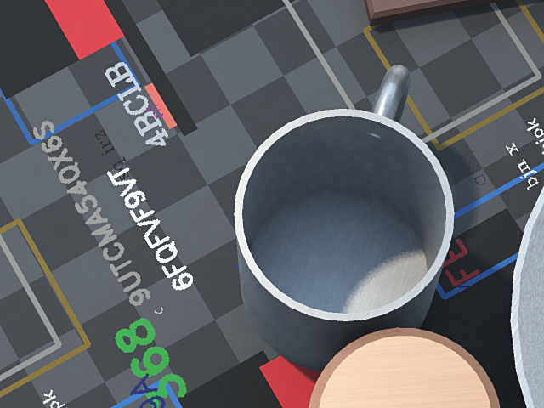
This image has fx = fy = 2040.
What's the straight distance from the spot at pixel (367, 14) over to the mug at (342, 228) (centimeters)? Round it.

Looks like 10 cm.

What's the z-distance of the mug at (342, 228) from the camera (centimeters)? Round it.

The depth is 90 cm.

how far between the spot at pixel (294, 239) and the spot at pixel (346, 193)
Report lengths in centimeters. Round it.

I get 3 cm.

What depth would a depth sensor at the camera report for the spot at pixel (367, 14) (centimeters)? Round it.

That's 93 cm.

What depth would a depth sensor at the camera report for the spot at pixel (304, 218) (centimeters)? Round it.

Roughly 90 cm.

Estimate depth: the spot at pixel (294, 239). Report lengths in centimeters. Round it.

Its depth is about 90 cm.

How far is the spot at pixel (367, 284) away from the spot at pixel (275, 332) (centimeters)? Round it.

6 cm or so.

How far would I have to move to get from the spot at pixel (304, 218) to the spot at pixel (192, 82) in a straight line (centimeters)? Round it.

8 cm

